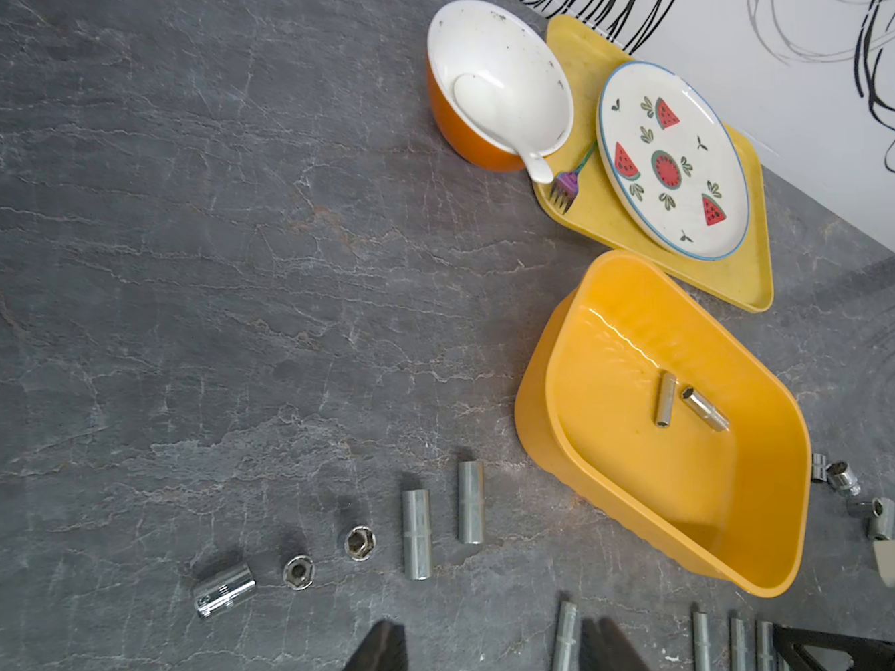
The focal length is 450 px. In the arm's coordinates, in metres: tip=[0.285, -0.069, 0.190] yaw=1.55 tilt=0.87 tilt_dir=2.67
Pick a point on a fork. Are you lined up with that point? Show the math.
Fork: at (565, 188)
Where the gripper would land, going straight down: (340, 568)
Gap right in the picture ≈ 0.160 m
Gap up in the picture ≈ 0.286 m
Picture right, in the arm's axes = (cos(yaw), sin(yaw)) = (cos(1.55), sin(1.55)) = (0.021, 1.000)
Picture up, in the arm's axes = (-sin(yaw), cos(yaw)) = (-1.000, 0.021)
Move = gap right × picture right + gap up × picture up = 0.160 × (0.021, 1.000) + 0.286 × (-1.000, 0.021) = (-0.283, 0.166) m
Target = tip + move = (0.285, -0.069) + (-0.283, 0.166) = (0.002, 0.097) m
Distance to move = √((-0.283)² + 0.166²) = 0.328 m
Lined up (within 0.02 m)? 0.328 ≥ 0.02, so no
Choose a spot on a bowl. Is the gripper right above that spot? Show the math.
Bowl: at (480, 40)
Where the gripper would land, going straight down: (340, 568)
Gap right in the picture ≈ 0.061 m
Gap up in the picture ≈ 0.351 m
Picture right, in the arm's axes = (cos(yaw), sin(yaw)) = (cos(1.55), sin(1.55)) = (0.021, 1.000)
Picture up, in the arm's axes = (-sin(yaw), cos(yaw)) = (-1.000, 0.021)
Move = gap right × picture right + gap up × picture up = 0.061 × (0.021, 1.000) + 0.351 × (-1.000, 0.021) = (-0.350, 0.068) m
Target = tip + move = (0.285, -0.069) + (-0.350, 0.068) = (-0.065, -0.001) m
Distance to move = √((-0.350)² + 0.068²) = 0.357 m
Lined up (within 0.02 m)? 0.357 ≥ 0.02, so no
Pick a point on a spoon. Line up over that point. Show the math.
Spoon: at (480, 99)
Where the gripper would land, going straight down: (340, 568)
Gap right in the picture ≈ 0.073 m
Gap up in the picture ≈ 0.329 m
Picture right, in the arm's axes = (cos(yaw), sin(yaw)) = (cos(1.55), sin(1.55)) = (0.021, 1.000)
Picture up, in the arm's axes = (-sin(yaw), cos(yaw)) = (-1.000, 0.021)
Move = gap right × picture right + gap up × picture up = 0.073 × (0.021, 1.000) + 0.329 × (-1.000, 0.021) = (-0.327, 0.080) m
Target = tip + move = (0.285, -0.069) + (-0.327, 0.080) = (-0.042, 0.011) m
Distance to move = √((-0.327)² + 0.080²) = 0.337 m
Lined up already (within 0.02 m)? 0.337 ≥ 0.02, so no
